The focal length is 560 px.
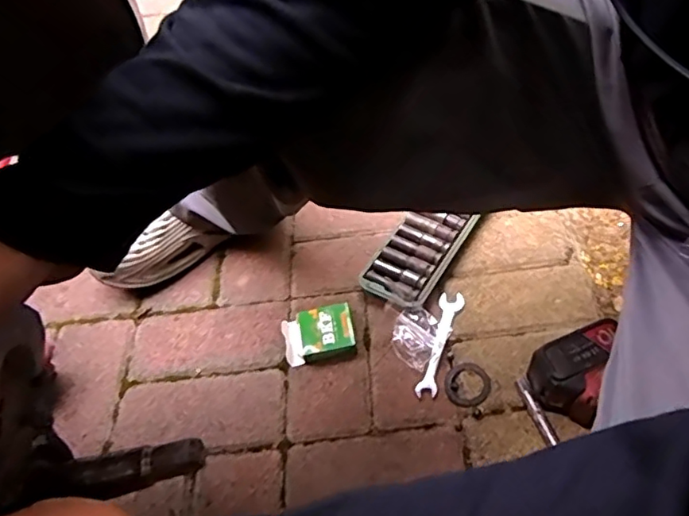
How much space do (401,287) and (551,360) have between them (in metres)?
0.220

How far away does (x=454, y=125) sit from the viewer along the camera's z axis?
43.6cm

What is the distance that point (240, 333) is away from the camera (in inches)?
29.72

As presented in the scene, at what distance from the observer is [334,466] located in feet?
2.072

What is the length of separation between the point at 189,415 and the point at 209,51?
1.624ft

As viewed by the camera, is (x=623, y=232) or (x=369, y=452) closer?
(x=369, y=452)

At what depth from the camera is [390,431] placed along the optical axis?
644 mm

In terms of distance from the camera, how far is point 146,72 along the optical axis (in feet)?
1.005

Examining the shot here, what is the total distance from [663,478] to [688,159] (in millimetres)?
204

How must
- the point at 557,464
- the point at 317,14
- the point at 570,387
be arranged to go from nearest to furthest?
the point at 557,464
the point at 317,14
the point at 570,387

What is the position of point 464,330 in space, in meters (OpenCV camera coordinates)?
(0.155, 0.094, 0.707)

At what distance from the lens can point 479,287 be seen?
740 mm

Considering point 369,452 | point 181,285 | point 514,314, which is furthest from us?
point 181,285

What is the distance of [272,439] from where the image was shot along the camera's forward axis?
664 millimetres

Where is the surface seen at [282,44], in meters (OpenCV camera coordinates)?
(-0.032, -0.114, 0.306)

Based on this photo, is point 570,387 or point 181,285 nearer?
point 570,387

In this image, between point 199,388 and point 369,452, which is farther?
point 199,388

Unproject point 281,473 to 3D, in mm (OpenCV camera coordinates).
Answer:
(-65, 236, 638)

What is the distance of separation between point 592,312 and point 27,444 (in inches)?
23.83

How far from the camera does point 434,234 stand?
0.778 metres

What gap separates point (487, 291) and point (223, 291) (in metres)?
0.358

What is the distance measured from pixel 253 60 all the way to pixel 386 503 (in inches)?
9.13

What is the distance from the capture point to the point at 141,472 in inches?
14.65
